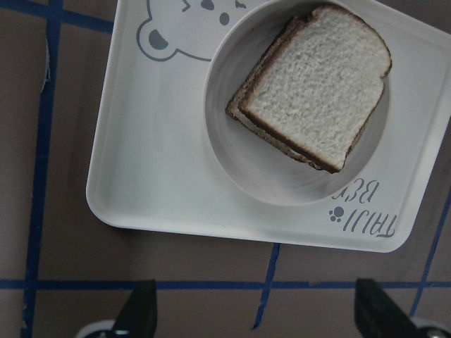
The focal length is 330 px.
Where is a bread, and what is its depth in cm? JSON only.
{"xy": [317, 84], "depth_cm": 28.3}
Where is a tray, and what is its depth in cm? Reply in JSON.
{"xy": [141, 176], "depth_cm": 30.6}
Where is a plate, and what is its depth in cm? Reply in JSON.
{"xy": [225, 134], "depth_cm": 31.1}
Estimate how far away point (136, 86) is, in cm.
28.6
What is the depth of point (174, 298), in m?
0.359
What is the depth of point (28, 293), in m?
0.308
